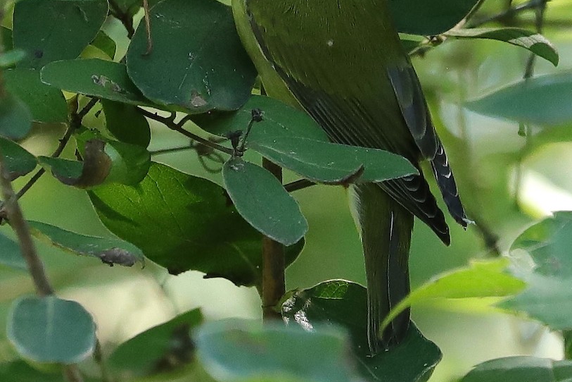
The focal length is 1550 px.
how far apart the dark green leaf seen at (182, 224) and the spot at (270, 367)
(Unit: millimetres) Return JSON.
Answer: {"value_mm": 145}
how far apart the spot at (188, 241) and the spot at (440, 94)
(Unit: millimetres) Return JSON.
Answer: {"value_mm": 186}
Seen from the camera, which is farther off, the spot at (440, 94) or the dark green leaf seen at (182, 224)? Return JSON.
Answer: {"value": "spot at (440, 94)"}
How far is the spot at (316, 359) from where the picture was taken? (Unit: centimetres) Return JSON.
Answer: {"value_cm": 21.5}
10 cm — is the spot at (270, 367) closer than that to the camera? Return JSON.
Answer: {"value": false}
